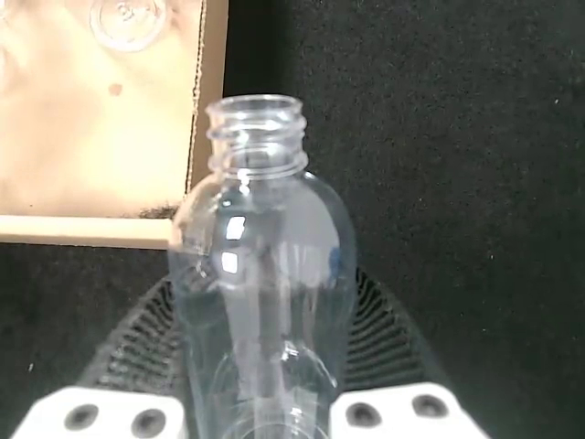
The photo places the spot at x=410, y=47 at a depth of 19.5 cm.
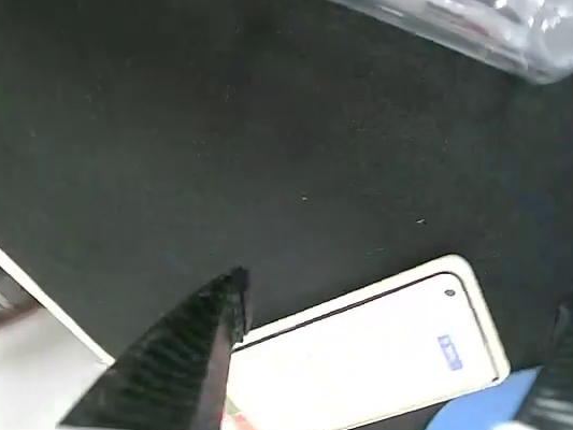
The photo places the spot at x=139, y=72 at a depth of 15.6 cm.
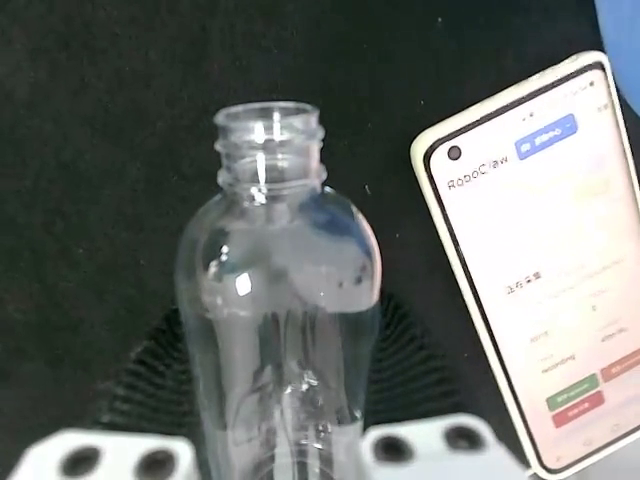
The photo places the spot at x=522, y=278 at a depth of 16.9 cm.
